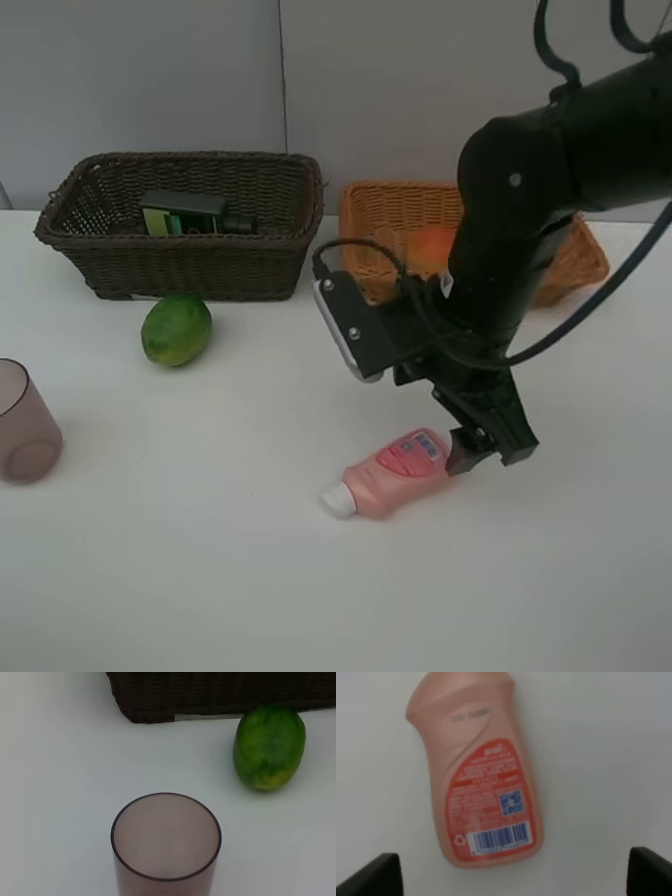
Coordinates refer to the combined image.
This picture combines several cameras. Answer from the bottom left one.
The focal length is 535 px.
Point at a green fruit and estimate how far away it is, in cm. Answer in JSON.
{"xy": [269, 748], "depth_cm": 44.8}
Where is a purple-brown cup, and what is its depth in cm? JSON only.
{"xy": [167, 865], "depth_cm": 38.9}
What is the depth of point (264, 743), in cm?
45.0
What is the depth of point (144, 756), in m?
0.520
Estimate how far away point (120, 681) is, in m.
0.502
